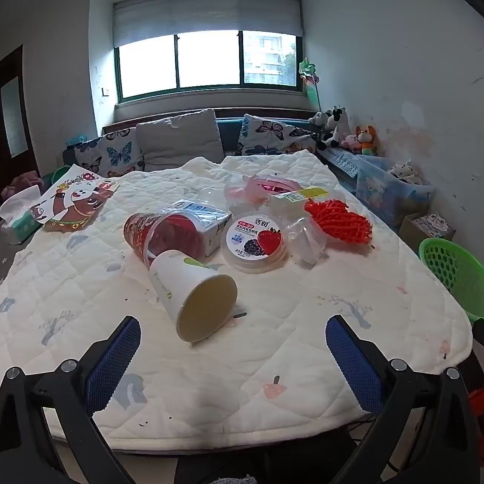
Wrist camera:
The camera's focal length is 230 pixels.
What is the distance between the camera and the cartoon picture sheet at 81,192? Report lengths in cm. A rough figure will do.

50 cm

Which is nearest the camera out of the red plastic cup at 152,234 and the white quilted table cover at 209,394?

the white quilted table cover

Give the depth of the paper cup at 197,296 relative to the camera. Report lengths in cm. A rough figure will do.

20 cm

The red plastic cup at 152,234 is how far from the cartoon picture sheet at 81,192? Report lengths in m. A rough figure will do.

0.43 m

